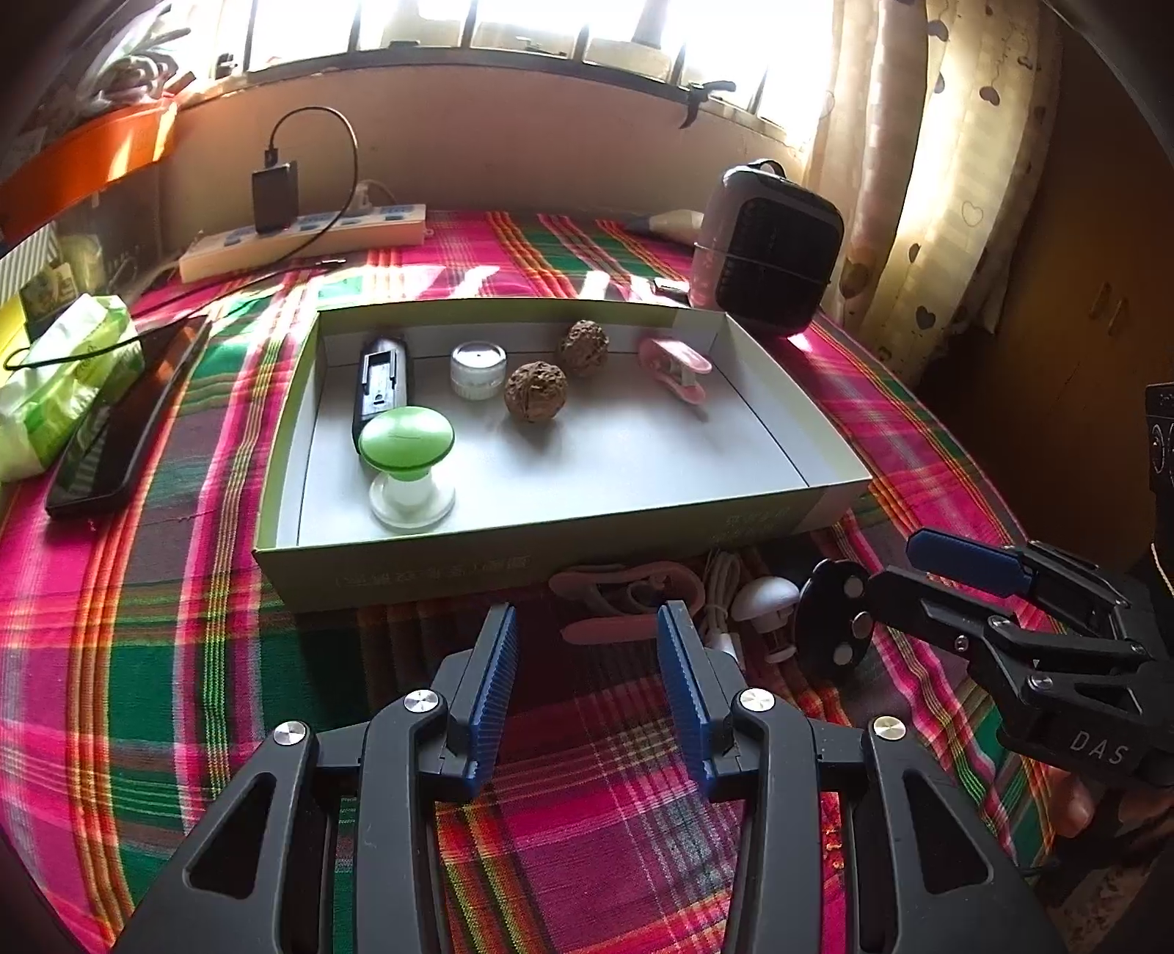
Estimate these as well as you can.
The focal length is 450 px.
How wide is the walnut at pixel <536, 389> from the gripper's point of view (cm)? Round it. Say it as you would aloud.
Three centimetres
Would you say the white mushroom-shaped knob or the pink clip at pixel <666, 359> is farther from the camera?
The pink clip
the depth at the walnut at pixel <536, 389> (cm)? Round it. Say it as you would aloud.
Nineteen centimetres
